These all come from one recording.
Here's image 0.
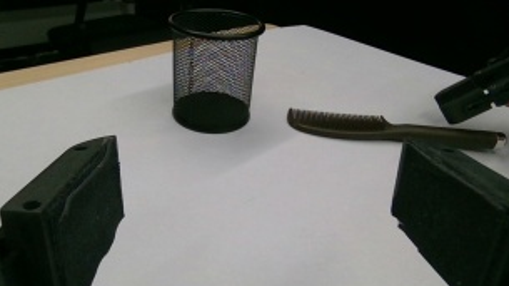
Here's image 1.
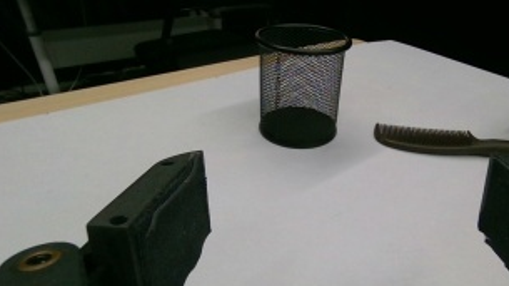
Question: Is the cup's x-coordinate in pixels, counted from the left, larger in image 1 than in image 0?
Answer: yes

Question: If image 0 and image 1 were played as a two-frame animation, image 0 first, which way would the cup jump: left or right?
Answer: right

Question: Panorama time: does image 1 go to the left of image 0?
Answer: yes

